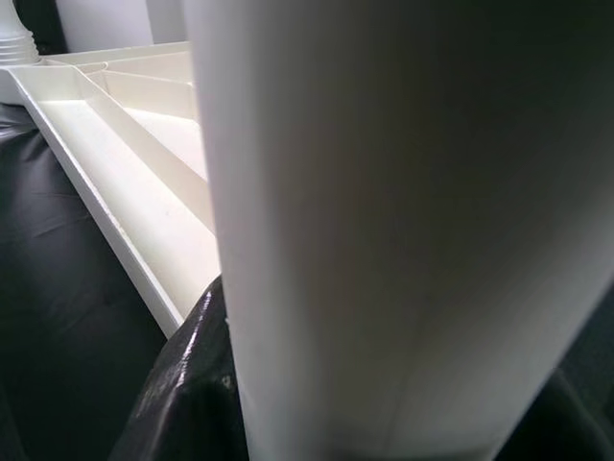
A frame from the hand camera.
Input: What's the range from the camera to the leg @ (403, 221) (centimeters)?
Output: 4.9 cm
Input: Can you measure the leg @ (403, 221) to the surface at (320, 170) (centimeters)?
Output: 1.2 cm
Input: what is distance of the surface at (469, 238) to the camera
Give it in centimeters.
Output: 4.9 cm
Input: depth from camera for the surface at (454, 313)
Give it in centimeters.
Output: 5.5 cm
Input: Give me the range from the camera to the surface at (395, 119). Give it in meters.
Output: 0.044 m
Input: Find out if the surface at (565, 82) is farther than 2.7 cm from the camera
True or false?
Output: true
